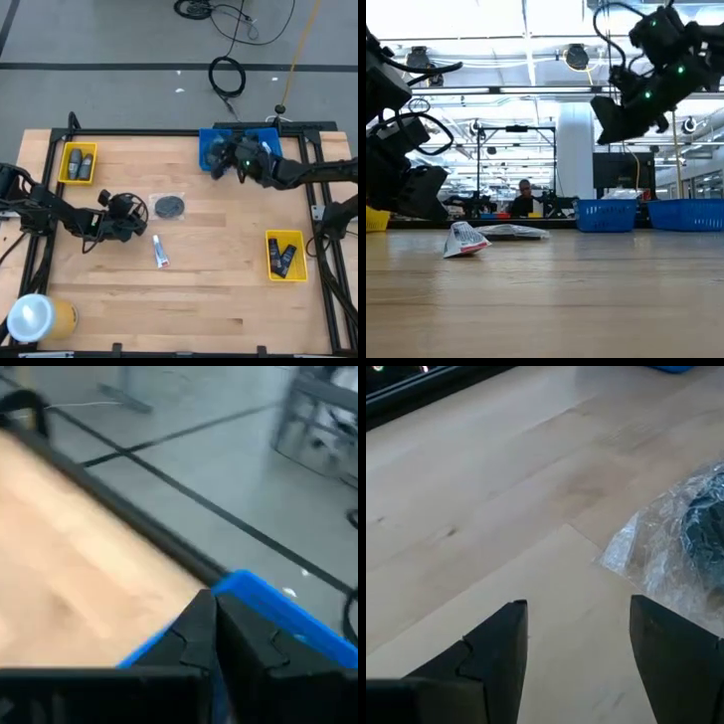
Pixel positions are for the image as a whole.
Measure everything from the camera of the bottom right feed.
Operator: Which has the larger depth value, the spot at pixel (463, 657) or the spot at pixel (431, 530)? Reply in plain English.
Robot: the spot at pixel (431, 530)
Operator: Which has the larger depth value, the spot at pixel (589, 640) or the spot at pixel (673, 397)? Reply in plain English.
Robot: the spot at pixel (673, 397)
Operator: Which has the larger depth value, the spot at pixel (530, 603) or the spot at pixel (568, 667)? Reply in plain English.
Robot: the spot at pixel (530, 603)
